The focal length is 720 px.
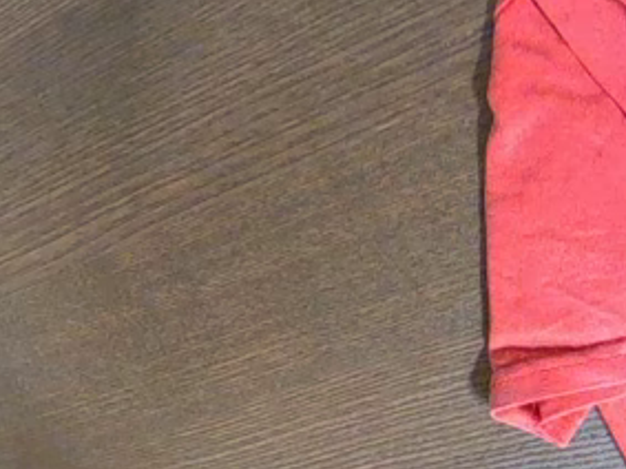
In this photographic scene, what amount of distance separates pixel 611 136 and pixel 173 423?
20.3cm

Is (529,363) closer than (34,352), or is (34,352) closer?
(529,363)

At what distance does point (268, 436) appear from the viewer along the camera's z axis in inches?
11.74

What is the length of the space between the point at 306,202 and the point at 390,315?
0.06 m

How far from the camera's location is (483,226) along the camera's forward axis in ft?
0.91

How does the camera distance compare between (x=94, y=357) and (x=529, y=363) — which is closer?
(x=529, y=363)

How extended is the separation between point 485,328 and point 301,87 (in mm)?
116

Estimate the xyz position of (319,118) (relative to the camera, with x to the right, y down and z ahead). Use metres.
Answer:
(0.001, -0.045, 0.288)

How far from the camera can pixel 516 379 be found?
267 millimetres

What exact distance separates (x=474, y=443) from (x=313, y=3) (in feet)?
0.59

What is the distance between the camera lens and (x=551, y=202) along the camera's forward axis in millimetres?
266

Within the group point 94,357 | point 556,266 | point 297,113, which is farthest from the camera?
point 94,357

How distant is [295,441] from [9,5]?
232 millimetres

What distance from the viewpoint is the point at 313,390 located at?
29.3 cm

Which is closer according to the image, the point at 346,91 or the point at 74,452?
the point at 346,91

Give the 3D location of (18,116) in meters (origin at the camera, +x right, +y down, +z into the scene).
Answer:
(-0.136, -0.055, 0.317)

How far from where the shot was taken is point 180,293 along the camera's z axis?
0.996 ft

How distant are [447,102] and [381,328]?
89 mm

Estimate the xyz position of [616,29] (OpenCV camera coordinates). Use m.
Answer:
(0.099, -0.068, 0.260)

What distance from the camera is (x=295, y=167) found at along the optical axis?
29.1 centimetres

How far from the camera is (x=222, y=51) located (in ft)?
0.97

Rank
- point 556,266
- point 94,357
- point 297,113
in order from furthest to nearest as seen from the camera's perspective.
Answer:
point 94,357, point 297,113, point 556,266

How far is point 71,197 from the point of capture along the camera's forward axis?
1.026 ft
